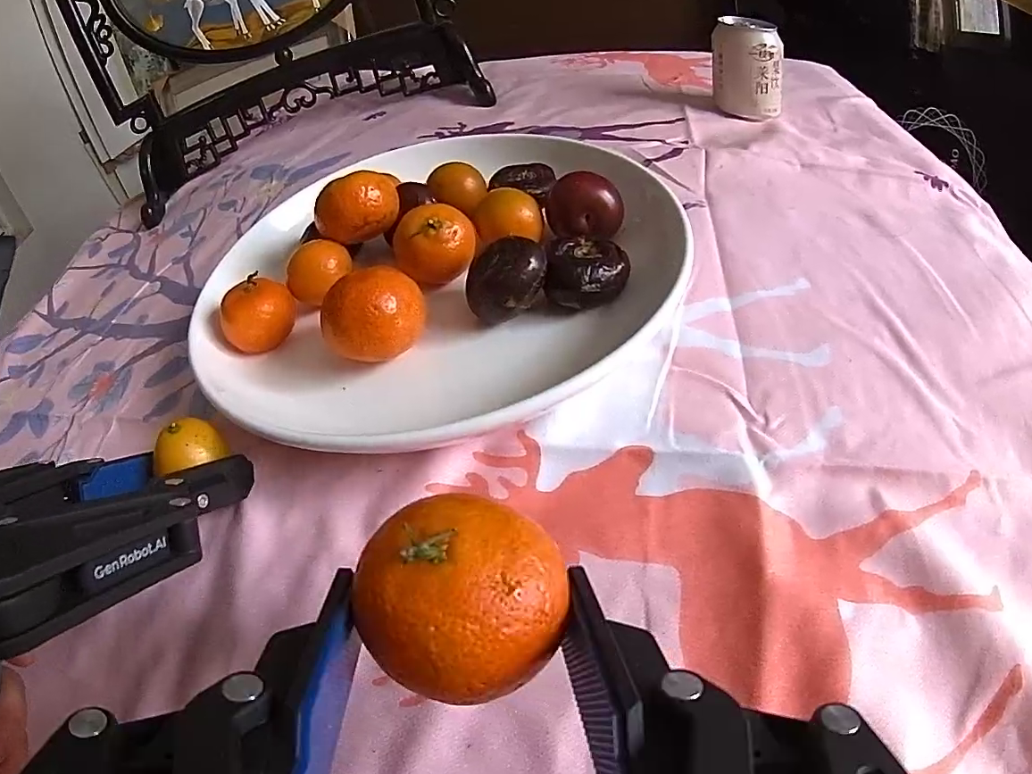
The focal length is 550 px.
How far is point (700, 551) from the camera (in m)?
0.166
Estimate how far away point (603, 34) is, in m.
0.880
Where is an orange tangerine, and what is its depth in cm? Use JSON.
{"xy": [461, 598], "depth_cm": 9.5}
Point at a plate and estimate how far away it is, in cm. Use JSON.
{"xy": [437, 406], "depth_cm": 22.2}
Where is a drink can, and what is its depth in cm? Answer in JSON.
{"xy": [747, 69], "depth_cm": 33.1}
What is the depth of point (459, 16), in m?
0.928
